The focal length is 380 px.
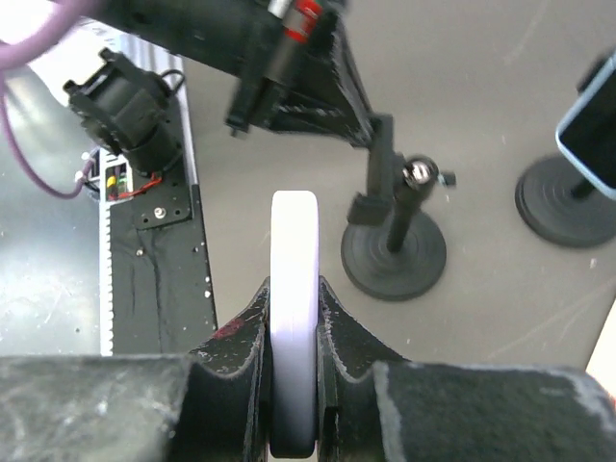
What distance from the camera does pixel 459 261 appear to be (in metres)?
0.41

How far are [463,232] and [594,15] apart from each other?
0.37 m

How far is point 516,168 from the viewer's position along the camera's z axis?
437 millimetres

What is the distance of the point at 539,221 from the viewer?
15.64 inches

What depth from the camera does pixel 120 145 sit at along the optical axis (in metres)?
0.39

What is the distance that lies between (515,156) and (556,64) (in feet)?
0.51

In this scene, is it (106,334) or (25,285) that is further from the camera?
(25,285)

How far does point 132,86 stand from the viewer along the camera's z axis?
366mm

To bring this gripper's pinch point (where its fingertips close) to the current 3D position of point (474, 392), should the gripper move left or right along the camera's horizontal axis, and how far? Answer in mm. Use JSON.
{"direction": "right", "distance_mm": 18}

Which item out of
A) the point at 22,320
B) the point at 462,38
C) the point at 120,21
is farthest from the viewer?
the point at 462,38

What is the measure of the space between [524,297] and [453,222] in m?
0.10

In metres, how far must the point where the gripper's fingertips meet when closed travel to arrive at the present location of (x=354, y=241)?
0.27

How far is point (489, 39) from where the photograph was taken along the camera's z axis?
0.51m

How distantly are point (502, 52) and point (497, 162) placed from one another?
0.17 metres

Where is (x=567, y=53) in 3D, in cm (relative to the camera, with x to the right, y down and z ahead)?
(34.0, -23.7, 48.8)

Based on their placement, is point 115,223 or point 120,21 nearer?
point 120,21

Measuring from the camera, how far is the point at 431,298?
394 mm

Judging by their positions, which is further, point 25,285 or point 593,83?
point 25,285

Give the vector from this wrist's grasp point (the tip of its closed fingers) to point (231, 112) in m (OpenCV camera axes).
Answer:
(-0.040, -0.090, 0.067)

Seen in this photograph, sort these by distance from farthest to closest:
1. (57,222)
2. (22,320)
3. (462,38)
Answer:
(462,38)
(57,222)
(22,320)

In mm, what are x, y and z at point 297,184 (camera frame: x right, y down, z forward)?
(-12, -61, 461)

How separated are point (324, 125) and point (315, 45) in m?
0.07

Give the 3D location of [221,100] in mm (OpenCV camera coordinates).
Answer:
(-120, -186, 523)

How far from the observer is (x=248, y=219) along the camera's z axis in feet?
1.48

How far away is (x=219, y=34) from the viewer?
0.18 metres

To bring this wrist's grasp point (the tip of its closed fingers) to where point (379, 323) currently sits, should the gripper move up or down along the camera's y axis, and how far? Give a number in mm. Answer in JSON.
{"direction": "down", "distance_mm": 73}

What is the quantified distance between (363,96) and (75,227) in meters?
0.41
